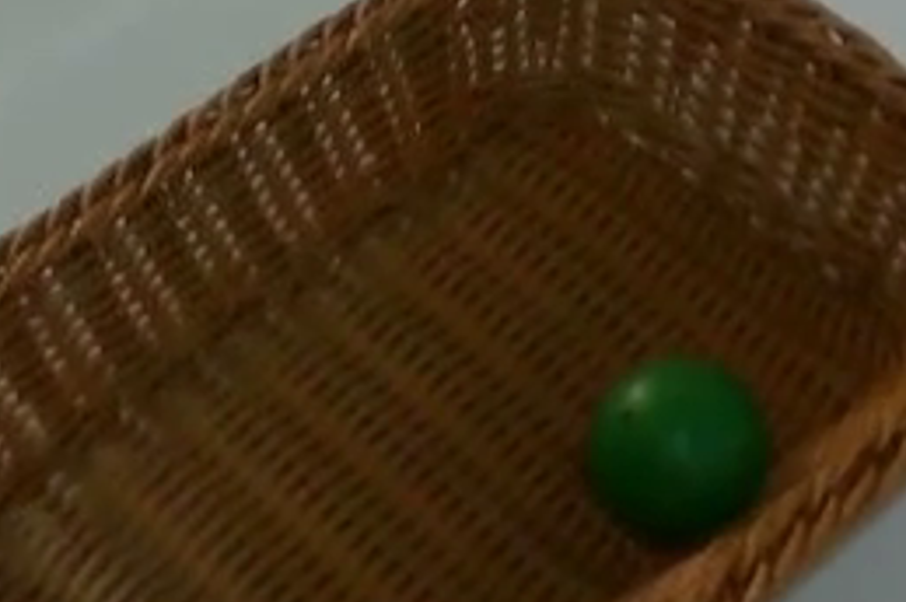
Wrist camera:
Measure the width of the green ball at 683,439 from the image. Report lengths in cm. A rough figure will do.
Around 4 centimetres, I'd say.

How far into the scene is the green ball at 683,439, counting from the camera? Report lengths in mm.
Depth: 508 millimetres.

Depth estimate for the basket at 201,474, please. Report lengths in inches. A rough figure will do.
The camera is 22 inches from the basket at 201,474.

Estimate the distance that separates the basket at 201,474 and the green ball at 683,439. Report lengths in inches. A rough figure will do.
roughly 5 inches

